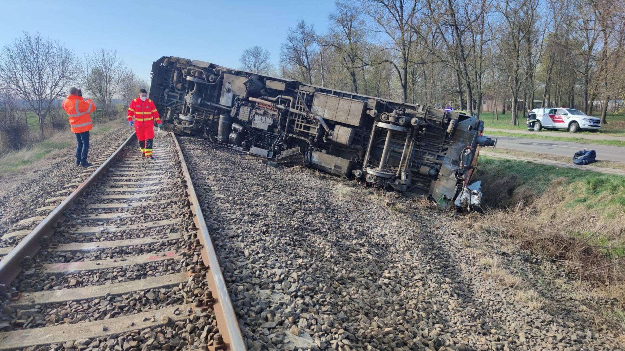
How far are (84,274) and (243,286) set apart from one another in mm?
1627

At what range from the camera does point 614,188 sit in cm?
688

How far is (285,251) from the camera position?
4.01 meters

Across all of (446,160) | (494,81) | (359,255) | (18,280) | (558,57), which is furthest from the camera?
(494,81)

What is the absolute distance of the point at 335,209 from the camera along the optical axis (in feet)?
21.2

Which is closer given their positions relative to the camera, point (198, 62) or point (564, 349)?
point (564, 349)

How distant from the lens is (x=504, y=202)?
346 inches

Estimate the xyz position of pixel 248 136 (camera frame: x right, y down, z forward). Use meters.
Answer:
(-2.30, -1.39, 12.05)

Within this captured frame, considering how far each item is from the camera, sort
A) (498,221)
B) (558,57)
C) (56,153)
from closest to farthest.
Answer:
(498,221)
(56,153)
(558,57)

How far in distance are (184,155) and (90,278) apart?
6711mm

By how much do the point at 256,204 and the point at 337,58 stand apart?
25.6 meters

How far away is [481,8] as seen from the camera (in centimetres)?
1694

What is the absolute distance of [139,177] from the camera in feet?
23.4

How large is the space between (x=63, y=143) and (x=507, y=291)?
17675 millimetres

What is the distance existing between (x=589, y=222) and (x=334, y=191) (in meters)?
4.97

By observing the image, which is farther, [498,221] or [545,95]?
[545,95]

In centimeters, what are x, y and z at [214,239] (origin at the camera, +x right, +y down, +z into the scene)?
(-119, 78, 405)

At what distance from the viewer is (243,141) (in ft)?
39.4

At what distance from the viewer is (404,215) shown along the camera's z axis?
675 cm

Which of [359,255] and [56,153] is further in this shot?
[56,153]

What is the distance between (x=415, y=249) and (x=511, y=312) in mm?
1494

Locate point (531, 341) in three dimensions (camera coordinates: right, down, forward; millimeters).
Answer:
(2141, 1626, 3289)

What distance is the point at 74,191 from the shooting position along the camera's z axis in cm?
538
